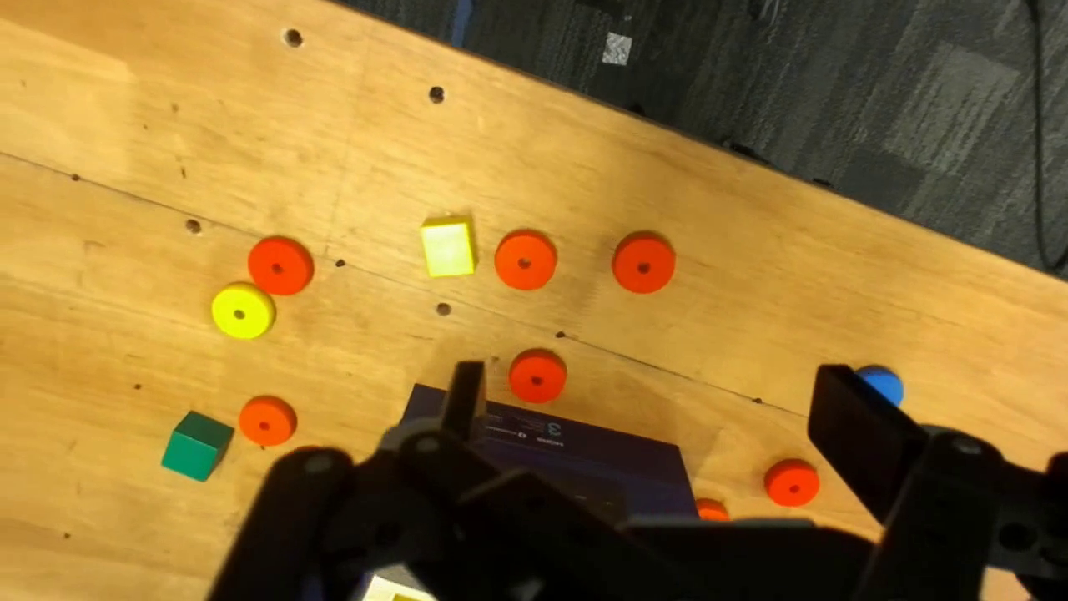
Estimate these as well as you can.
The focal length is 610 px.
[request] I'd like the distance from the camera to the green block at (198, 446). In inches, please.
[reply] around 16.3 inches
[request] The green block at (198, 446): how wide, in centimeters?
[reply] around 3.6 centimeters
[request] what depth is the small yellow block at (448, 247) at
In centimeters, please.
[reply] around 35.6 centimeters
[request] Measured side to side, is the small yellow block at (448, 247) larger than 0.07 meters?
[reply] nope
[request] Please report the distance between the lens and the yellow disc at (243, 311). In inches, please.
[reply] around 15.2 inches
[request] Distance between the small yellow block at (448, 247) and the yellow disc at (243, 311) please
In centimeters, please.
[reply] around 14.2 centimeters
